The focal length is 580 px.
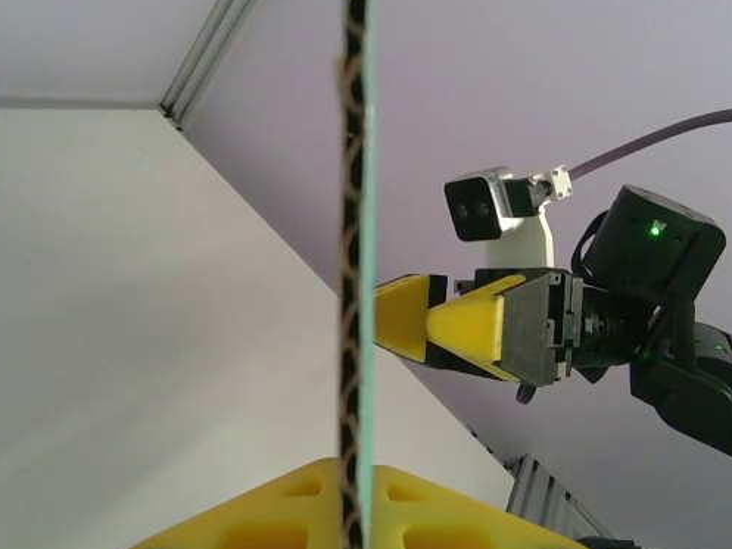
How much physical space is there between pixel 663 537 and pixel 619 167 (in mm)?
486

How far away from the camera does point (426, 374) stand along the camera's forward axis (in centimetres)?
81.9

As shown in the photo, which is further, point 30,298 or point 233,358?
point 233,358

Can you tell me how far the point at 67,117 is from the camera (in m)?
0.681

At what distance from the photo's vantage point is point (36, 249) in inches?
20.25

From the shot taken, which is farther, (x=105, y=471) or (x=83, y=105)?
(x=83, y=105)

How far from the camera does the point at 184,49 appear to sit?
83.4 cm

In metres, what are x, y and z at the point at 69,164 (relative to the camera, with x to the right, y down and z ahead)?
(-0.326, -0.121, 0.626)

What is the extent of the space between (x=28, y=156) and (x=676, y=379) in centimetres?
62.3

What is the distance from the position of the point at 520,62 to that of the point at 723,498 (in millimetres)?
579

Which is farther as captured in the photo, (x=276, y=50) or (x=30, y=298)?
(x=276, y=50)

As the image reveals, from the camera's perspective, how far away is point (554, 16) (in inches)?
25.59

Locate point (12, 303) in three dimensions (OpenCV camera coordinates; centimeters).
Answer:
(-28.7, 2.4, 46.1)

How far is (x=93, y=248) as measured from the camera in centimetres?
55.9

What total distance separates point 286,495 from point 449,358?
307 millimetres

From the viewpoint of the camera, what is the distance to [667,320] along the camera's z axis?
1.163ft

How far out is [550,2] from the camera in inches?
25.51

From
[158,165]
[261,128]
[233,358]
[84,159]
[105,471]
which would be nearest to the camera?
[105,471]

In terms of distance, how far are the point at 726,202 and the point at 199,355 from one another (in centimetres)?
56.6

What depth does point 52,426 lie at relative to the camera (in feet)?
1.346

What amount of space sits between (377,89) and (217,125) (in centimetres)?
27.4

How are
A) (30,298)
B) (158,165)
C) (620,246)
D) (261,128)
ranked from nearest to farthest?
(620,246) → (30,298) → (158,165) → (261,128)

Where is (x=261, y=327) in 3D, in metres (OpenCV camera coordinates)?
(-0.115, 0.058, 0.633)
